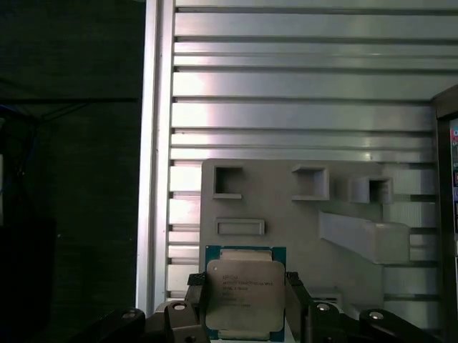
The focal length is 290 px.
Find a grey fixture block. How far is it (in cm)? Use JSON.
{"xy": [382, 243], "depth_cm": 19.8}
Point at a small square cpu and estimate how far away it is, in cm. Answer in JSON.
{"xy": [245, 309], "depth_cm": 15.1}
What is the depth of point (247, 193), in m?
0.341
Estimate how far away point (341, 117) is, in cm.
35.2
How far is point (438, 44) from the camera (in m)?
0.357
